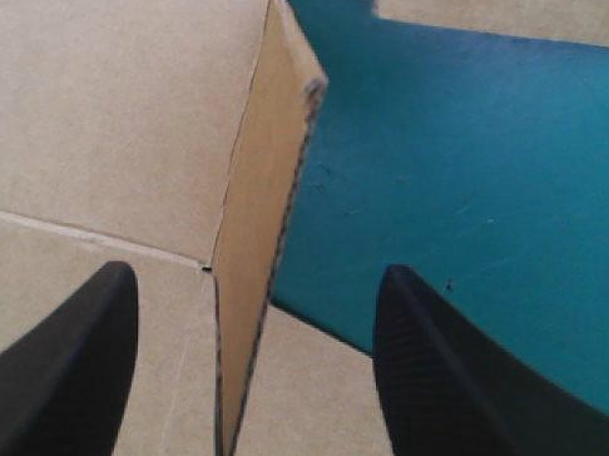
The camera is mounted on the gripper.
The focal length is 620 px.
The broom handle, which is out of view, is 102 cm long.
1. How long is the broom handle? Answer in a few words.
102 cm
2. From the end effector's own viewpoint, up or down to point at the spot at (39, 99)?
up
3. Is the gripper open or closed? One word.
Open
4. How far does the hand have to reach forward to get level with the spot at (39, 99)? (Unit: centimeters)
8.9
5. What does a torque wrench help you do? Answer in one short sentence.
It helps you tighten a bolt to a set torque.
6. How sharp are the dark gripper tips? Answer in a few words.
Blurry and out of focus
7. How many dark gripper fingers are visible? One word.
Two
